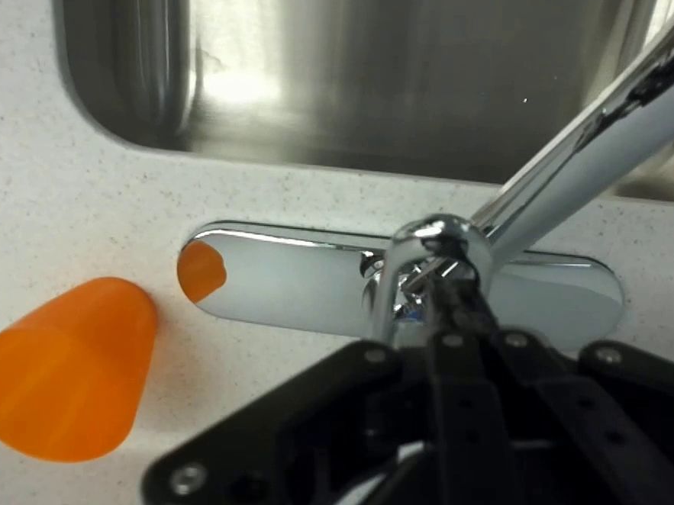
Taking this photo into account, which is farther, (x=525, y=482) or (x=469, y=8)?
(x=469, y=8)

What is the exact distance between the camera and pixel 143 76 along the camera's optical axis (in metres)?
0.363

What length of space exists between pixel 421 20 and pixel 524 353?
28.9 cm

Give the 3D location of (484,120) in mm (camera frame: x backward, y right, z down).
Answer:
(-379, 100, -90)

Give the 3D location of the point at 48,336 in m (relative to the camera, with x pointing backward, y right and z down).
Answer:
(-0.320, -0.163, 0.048)

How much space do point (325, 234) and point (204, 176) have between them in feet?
0.241

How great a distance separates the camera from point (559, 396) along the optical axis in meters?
0.099

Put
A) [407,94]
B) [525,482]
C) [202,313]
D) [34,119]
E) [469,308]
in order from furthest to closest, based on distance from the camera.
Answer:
[407,94]
[202,313]
[34,119]
[469,308]
[525,482]

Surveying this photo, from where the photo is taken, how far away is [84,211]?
1.036ft

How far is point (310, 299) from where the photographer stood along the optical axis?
1.065ft

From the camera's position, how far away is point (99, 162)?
304mm

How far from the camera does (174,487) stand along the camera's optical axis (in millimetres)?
85

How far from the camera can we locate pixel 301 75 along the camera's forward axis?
36.9 centimetres

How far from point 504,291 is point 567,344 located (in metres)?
0.054

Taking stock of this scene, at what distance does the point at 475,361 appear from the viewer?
11.8 centimetres

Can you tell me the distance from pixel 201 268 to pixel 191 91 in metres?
0.131

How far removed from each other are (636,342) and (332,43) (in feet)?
0.877

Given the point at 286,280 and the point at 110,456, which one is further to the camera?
the point at 110,456

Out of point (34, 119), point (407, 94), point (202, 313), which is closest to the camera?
point (34, 119)

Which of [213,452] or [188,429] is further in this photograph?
[188,429]

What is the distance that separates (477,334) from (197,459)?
0.236 feet

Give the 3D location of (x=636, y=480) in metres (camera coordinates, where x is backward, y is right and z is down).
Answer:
(-0.076, 0.041, 0.031)

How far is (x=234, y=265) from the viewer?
1.045 ft
